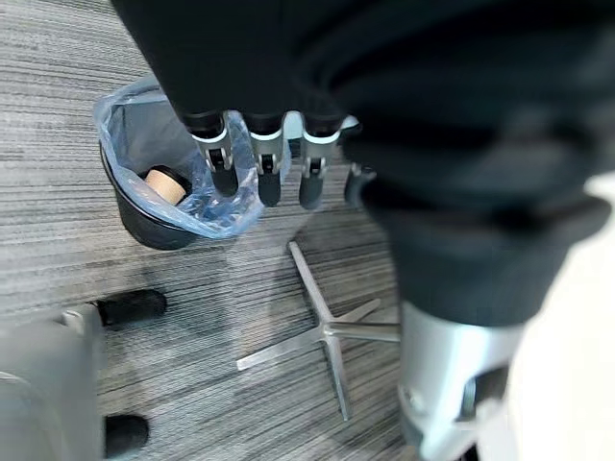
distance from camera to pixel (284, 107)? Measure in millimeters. 82 millimeters.
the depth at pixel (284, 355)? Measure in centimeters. 67.1 centimeters.
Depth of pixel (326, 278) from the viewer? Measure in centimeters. 75.4 centimeters.
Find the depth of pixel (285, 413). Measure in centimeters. 65.4 centimeters.
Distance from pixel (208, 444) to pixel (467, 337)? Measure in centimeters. 66.7 centimeters.
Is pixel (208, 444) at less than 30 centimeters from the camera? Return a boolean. False
